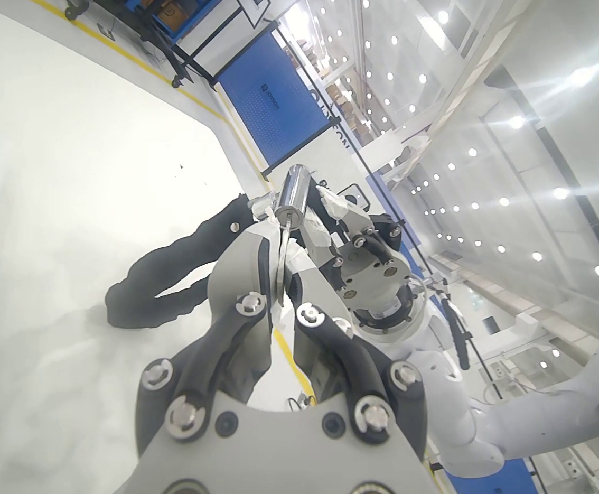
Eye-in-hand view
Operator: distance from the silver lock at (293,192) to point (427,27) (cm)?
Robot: It's about 635.2 centimetres.
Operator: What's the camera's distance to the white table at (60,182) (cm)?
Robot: Somewhere near 27.1 centimetres.
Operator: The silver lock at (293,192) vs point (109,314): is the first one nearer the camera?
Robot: Yep.
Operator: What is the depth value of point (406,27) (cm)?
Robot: Somewhere near 495.0 centimetres.
